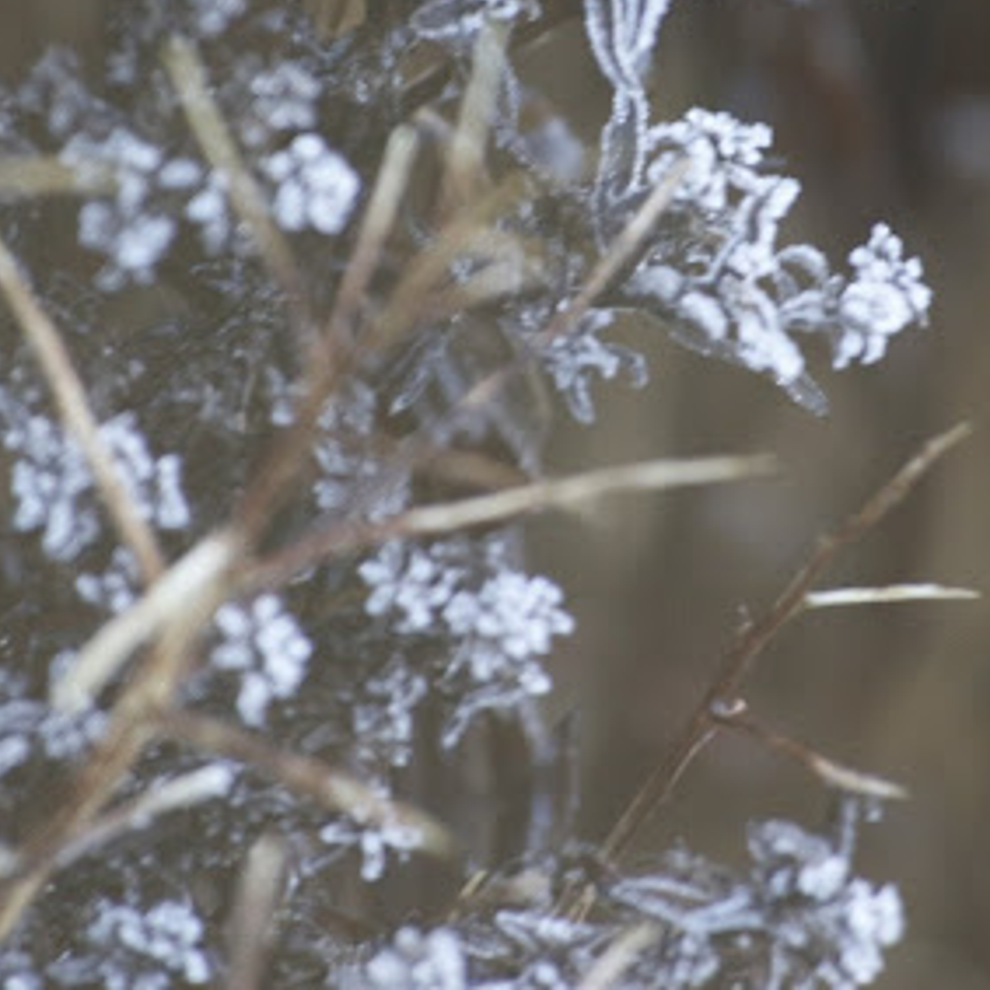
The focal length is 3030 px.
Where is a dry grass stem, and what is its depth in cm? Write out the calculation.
Pixel: (501, 512)
Edge pixels: (243, 582), (767, 456)
Apparent size = sqrt((767 - 243)^2 + (582 - 456)^2) = 539 px
Real size: about 4.3 cm
Distance from the camera = focal length * real size / apparent size = 3030 * 4.3 / 539 = 24.2 cm
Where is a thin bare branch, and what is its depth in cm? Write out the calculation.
Pixel: (764, 634)
Edge pixels: (603, 855), (960, 425)
Apparent size = sqrt((960 - 603)^2 + (855 - 425)^2) = 559 px
Real size: about 4.9 cm
Distance from the camera = focal length * real size / apparent size = 3030 * 4.9 / 559 = 26.6 cm
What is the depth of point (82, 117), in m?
0.240
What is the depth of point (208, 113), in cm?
23.9
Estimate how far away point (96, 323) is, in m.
0.248
